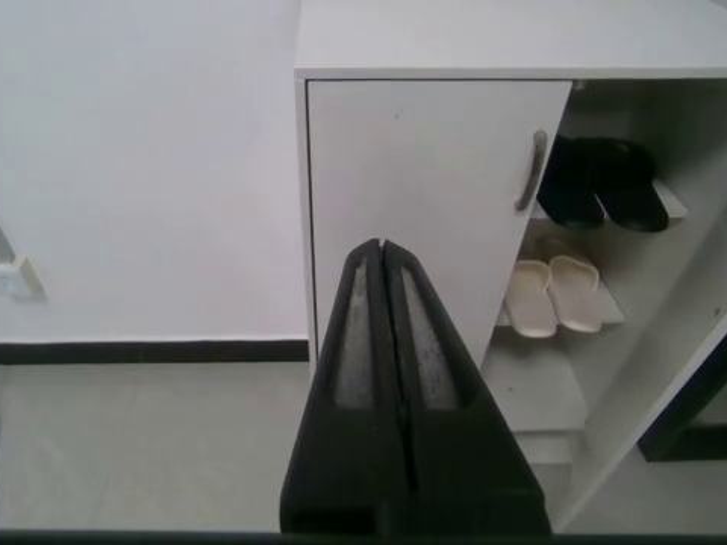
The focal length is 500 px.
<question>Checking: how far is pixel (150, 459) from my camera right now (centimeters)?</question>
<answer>97.3 centimeters.</answer>
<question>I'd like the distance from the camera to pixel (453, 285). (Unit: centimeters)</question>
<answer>63.4 centimeters.</answer>
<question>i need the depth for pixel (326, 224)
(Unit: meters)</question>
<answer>0.544 meters.</answer>
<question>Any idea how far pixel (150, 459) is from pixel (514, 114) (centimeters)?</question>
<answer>91.6 centimeters.</answer>
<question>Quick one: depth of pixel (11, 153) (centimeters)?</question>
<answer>76.6 centimeters.</answer>
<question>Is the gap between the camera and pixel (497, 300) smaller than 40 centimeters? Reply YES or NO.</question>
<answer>NO.</answer>
